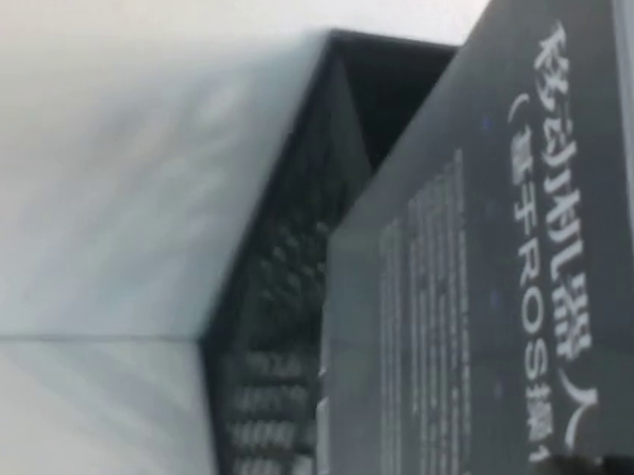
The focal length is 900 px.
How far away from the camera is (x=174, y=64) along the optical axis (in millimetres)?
424

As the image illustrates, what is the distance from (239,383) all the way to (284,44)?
208 mm

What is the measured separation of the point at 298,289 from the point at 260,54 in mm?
117

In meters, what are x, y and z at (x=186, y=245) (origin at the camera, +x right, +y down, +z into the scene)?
(-0.078, 0.005, 0.534)

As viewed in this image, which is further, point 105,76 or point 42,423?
point 42,423

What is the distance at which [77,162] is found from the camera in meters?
0.458

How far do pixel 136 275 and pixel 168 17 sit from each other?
0.193m

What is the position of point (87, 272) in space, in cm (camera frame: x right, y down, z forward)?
(-13.6, 2.1, 53.1)

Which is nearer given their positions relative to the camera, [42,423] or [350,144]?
[350,144]

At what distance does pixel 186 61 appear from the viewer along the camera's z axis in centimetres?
42.4

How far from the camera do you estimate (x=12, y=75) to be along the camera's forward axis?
40.4 cm

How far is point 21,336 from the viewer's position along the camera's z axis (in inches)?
22.51

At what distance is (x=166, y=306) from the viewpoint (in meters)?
0.581

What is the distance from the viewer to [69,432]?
1.796 ft

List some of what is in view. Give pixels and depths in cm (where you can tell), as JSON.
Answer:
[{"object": "book", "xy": [486, 366]}, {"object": "stand", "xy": [275, 366], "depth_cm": 48.5}]

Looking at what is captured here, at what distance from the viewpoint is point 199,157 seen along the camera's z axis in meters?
0.478

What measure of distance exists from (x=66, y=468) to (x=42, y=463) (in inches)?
0.56
